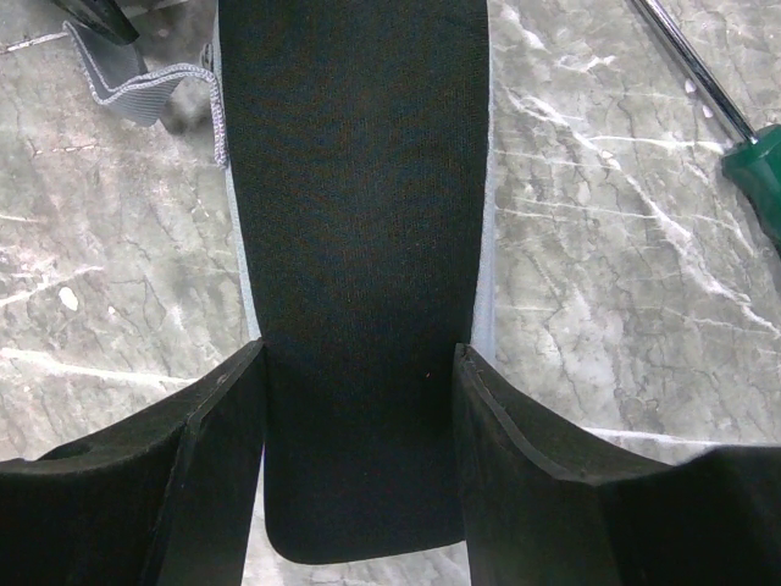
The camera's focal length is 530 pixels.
**Question:** how far sideways is the shaft at pixel 696,64 from the tool tip
Use centimetres.
**Answer:** right by 10.7cm

**Question:** How much further along its pointing direction must the tool tip go to reach the level of the shaft at pixel 696,64? Use centimetres.
**Answer:** roughly 8.3cm

